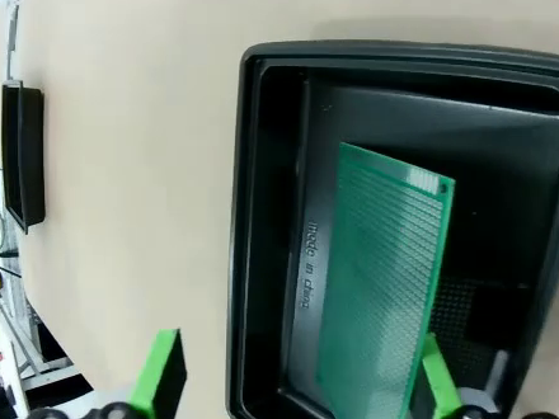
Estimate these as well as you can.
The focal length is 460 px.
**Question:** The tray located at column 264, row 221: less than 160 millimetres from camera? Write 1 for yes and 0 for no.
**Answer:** 0

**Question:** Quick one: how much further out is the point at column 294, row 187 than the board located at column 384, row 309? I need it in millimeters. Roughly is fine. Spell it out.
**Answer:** Sixty-five millimetres.

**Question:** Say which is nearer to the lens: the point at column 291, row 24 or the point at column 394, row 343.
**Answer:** The point at column 394, row 343.

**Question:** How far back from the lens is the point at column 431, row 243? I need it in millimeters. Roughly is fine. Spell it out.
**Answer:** One hundred twenty-one millimetres.

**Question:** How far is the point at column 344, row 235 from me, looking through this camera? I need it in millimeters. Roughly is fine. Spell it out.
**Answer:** One hundred eighty-six millimetres.

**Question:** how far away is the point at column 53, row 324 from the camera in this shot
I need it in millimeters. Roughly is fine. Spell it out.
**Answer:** Five hundred seventy-six millimetres.

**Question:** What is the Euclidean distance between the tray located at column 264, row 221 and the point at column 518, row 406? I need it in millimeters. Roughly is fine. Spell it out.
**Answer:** One hundred thirty-six millimetres.

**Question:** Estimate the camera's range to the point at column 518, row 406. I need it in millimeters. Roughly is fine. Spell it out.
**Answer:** One hundred forty-nine millimetres.

